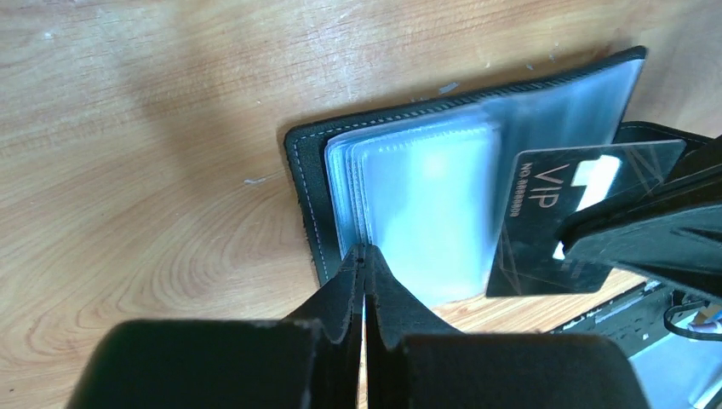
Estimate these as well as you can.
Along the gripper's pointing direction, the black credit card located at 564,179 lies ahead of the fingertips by 11mm.
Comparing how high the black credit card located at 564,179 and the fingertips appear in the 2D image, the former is higher.
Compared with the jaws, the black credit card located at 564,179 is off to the right.
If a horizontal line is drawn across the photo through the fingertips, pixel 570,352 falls below it.
